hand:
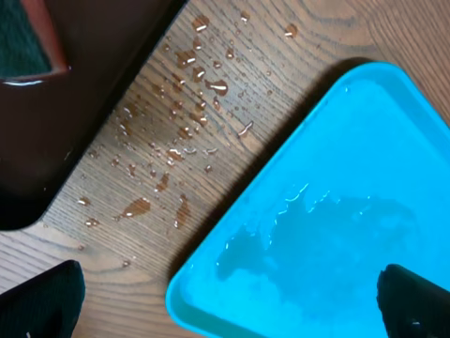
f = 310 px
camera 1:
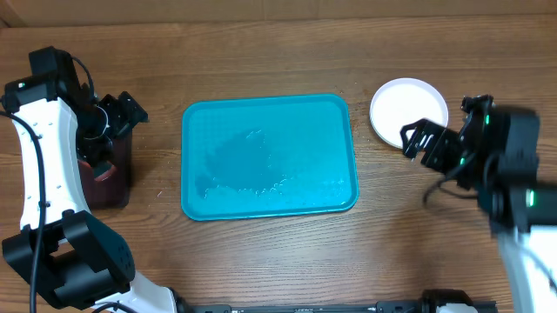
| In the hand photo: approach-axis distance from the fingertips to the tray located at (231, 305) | 151 mm |
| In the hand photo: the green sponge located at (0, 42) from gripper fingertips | 176 mm |
